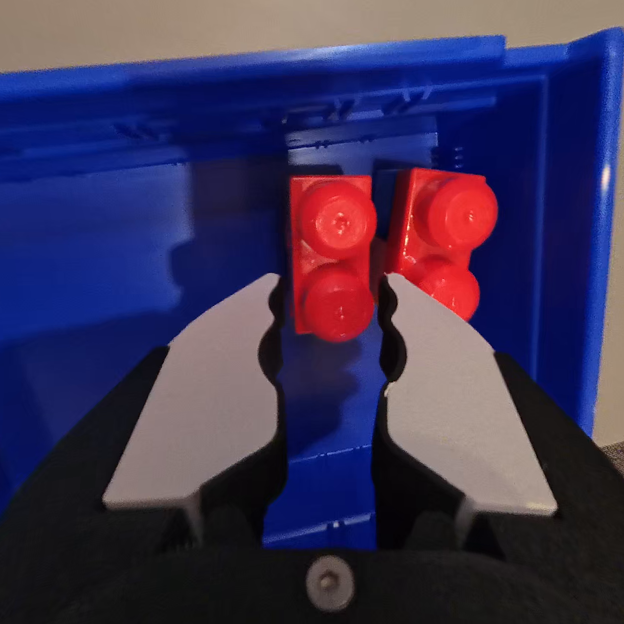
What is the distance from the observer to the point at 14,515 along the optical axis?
2.47 inches

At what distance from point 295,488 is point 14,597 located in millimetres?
196

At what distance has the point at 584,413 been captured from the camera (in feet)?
0.47

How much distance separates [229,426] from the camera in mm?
75

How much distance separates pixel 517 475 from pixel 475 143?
15.1cm

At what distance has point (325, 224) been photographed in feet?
0.45

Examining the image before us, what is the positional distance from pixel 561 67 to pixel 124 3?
0.18 m

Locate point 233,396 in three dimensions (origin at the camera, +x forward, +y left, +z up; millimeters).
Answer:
(81, 15, -17)

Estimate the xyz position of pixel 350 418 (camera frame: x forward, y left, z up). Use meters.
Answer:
(0.247, -0.025, -0.066)

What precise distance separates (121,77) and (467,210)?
0.359ft

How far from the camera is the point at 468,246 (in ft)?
0.47

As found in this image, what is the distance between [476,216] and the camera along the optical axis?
5.41 inches

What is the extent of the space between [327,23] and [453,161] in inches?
3.43

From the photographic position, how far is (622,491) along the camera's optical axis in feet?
0.20

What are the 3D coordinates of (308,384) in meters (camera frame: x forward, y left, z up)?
(0.238, 0.001, -0.043)

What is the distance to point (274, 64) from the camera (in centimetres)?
9.8

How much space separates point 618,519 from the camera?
0.06 m
